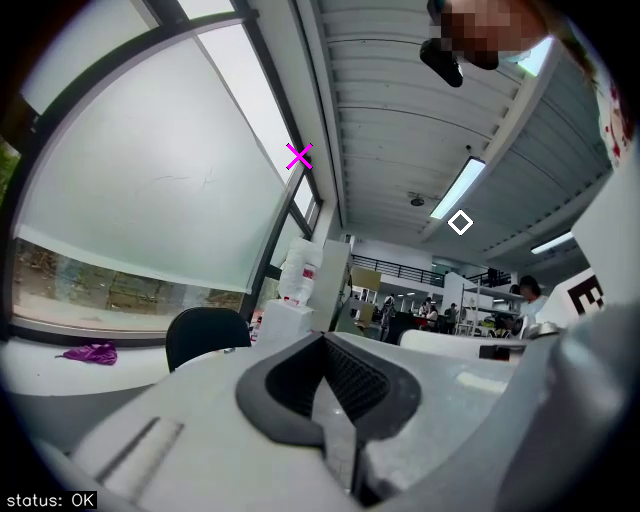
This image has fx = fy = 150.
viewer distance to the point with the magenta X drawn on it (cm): 166
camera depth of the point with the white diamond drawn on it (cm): 226
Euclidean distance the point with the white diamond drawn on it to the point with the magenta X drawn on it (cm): 305
